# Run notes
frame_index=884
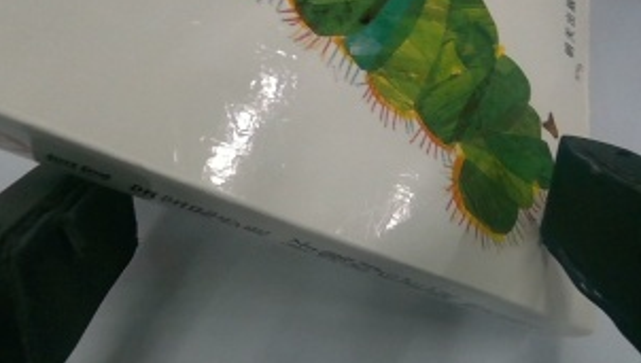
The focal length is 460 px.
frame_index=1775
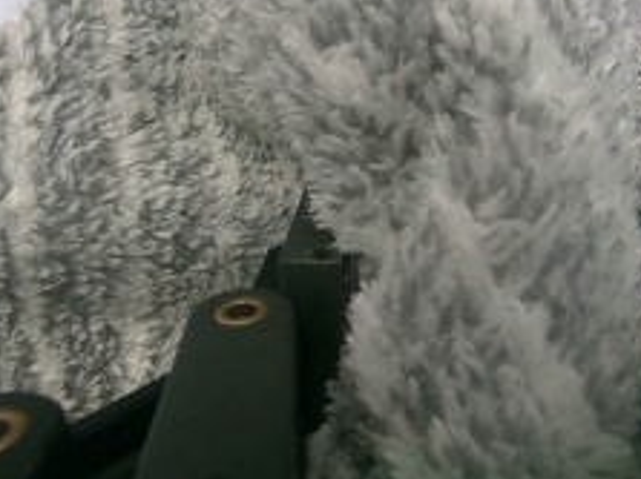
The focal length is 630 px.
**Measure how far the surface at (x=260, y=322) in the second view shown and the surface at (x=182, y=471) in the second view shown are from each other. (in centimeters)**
2.3

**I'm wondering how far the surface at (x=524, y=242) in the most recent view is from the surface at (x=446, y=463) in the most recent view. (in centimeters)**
2.6

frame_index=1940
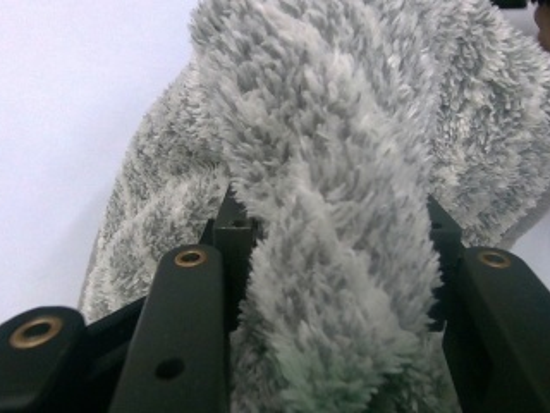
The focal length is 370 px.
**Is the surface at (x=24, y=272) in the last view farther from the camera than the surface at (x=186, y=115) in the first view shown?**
yes

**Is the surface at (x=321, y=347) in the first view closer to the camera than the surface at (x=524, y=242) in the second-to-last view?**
no

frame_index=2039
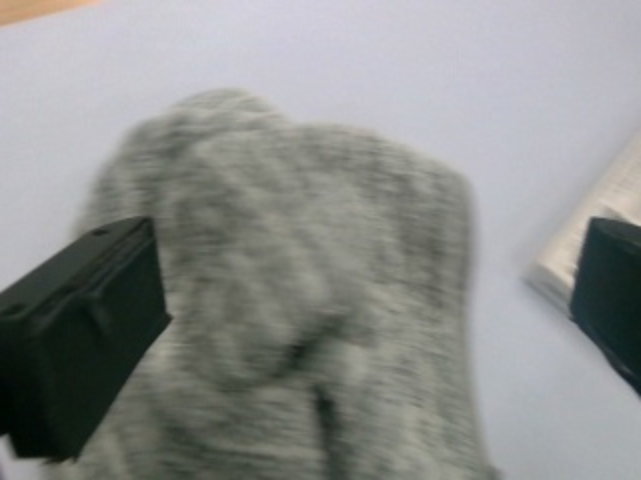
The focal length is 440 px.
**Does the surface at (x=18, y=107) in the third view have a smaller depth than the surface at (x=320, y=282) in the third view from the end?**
no

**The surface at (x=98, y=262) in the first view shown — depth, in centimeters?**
7.5

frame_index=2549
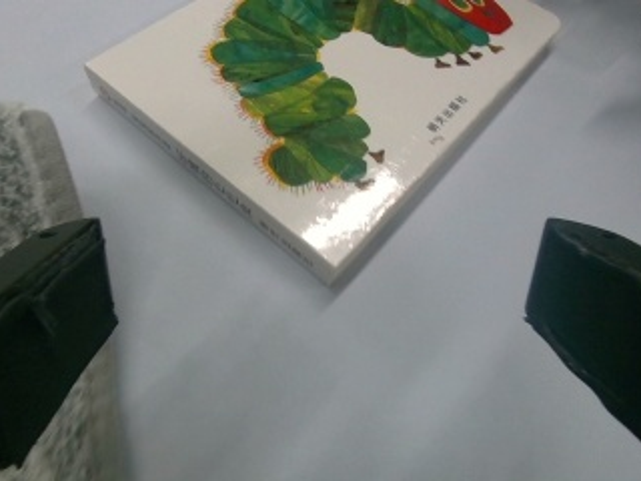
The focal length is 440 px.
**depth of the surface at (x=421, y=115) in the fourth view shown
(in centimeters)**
24.8

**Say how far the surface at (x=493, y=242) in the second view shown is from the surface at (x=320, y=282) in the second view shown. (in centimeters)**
2.3

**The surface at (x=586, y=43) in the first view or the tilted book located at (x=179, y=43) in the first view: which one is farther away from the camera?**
surface at (x=586, y=43) in the first view

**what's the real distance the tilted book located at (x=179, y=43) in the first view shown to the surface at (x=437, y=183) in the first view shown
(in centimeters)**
5.1

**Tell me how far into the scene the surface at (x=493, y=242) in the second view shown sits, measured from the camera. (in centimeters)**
6.9

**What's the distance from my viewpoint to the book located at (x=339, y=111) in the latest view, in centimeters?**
17.1

